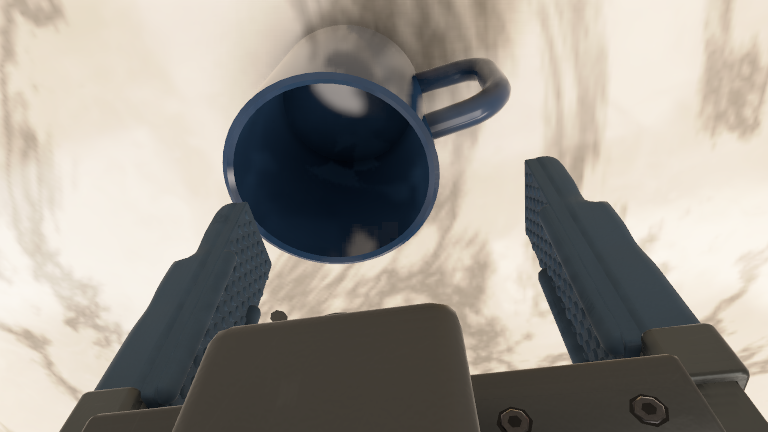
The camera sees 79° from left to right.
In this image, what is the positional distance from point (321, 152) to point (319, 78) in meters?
0.12

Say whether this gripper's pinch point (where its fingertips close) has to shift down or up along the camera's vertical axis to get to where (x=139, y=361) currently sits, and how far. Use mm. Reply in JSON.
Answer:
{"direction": "down", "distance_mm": 31}

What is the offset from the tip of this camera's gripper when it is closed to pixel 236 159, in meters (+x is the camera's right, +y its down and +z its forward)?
(-0.059, -0.022, 0.023)

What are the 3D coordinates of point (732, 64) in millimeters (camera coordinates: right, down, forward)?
(187, -81, 248)

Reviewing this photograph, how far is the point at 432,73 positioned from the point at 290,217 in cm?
9.8

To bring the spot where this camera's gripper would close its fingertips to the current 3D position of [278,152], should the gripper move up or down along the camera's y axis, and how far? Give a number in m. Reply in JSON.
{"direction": "up", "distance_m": 0.032}

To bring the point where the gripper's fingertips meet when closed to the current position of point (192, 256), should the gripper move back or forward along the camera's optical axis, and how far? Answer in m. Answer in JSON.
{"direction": "back", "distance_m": 0.027}

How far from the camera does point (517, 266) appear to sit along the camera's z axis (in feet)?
1.07

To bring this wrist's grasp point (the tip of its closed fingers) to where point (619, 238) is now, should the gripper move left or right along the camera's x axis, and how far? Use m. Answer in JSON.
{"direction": "right", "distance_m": 0.052}

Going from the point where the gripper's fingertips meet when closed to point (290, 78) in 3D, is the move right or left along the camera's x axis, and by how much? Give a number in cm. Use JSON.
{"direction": "left", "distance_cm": 3.4}

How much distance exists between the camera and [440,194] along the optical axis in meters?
0.29

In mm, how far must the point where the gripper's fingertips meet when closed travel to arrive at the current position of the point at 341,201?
84

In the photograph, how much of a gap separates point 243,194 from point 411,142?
0.09 meters

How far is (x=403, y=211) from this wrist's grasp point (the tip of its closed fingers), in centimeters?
4.9

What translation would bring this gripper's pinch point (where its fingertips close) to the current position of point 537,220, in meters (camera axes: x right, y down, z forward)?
(0.044, 0.002, -0.021)

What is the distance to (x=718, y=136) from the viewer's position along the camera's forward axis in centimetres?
27.1

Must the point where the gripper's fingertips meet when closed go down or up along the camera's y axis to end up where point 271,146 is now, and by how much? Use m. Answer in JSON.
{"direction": "up", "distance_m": 0.034}

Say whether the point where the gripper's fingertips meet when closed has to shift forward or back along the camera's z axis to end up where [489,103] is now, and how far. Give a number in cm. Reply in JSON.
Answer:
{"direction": "forward", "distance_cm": 1.9}

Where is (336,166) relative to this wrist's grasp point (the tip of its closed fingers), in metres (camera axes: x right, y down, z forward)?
(-0.029, -0.028, 0.110)

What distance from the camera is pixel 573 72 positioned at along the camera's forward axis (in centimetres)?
25.1
